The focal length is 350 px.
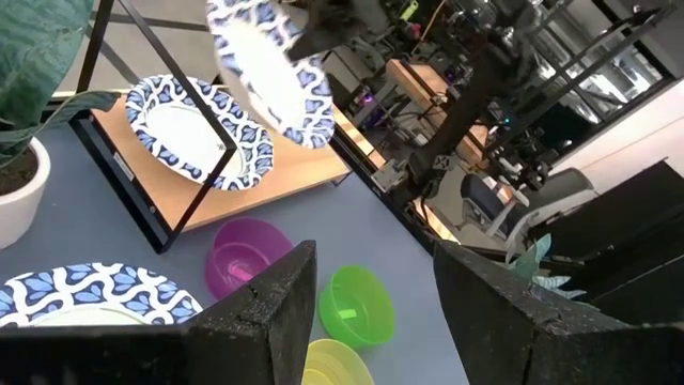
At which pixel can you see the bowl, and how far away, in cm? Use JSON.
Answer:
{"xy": [267, 70], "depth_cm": 41.5}

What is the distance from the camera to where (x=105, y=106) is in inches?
8.03

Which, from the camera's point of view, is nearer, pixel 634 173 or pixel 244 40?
pixel 244 40

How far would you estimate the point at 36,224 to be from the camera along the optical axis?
32.4cm

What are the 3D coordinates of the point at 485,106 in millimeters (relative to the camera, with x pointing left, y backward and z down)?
(-257, -631, -164)

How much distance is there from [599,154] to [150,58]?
3551 millimetres

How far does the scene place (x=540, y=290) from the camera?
0.234 feet

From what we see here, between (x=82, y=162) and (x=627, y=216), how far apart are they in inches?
136.06

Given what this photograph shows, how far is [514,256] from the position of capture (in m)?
0.666

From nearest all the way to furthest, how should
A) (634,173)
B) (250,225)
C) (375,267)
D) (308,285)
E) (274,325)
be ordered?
(274,325) < (308,285) < (250,225) < (375,267) < (634,173)

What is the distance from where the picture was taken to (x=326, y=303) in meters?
0.465

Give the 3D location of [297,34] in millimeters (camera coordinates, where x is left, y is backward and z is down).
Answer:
(59, -429, -201)

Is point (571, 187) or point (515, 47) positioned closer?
point (515, 47)

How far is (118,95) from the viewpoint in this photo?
0.622ft

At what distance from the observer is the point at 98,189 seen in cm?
38.5

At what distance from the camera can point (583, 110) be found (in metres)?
3.279

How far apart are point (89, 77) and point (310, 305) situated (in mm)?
430

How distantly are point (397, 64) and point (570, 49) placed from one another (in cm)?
241.9
